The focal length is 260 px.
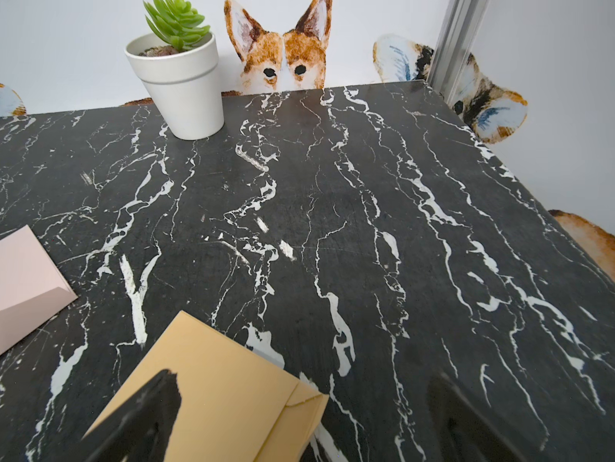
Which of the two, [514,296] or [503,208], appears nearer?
[514,296]

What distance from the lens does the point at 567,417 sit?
14.4cm

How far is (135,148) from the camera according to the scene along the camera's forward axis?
30.6cm

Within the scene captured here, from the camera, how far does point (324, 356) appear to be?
6.44 inches

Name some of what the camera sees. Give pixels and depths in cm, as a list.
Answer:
- tan envelope (216, 384): 15.3 cm

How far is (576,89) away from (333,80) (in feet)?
0.942

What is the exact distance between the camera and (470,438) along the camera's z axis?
0.236 ft

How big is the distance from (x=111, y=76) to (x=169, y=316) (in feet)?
1.234

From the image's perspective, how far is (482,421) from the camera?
6.7 centimetres

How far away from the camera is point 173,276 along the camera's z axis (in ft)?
0.654

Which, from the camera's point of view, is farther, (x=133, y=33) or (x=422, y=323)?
(x=133, y=33)

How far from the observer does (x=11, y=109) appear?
0.379m

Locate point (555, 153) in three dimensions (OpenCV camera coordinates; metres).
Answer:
(0.265, -0.077, 0.281)

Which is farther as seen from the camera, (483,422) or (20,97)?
(20,97)

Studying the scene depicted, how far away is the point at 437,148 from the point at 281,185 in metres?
0.183

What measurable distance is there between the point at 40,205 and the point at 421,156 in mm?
394

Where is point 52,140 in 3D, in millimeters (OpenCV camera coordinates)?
(-322, -106, 321)

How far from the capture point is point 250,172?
27.5 cm
